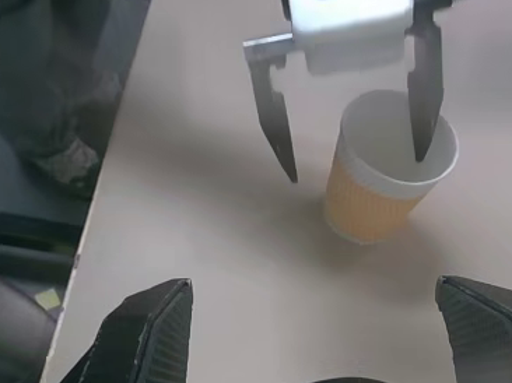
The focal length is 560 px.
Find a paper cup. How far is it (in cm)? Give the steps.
Location: (377, 178)
Opposite edges: (340, 132), (418, 199)
Size in pixels = √((418 - 340)² + (199 - 132)²) = 103 px
Physical size ≈ 6.1 cm
Depth = focal length × physical size / size in pixels = 560 × 6.1 / 103 = 33.2 cm
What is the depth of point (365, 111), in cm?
33.2
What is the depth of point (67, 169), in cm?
125.7
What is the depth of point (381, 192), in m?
0.322
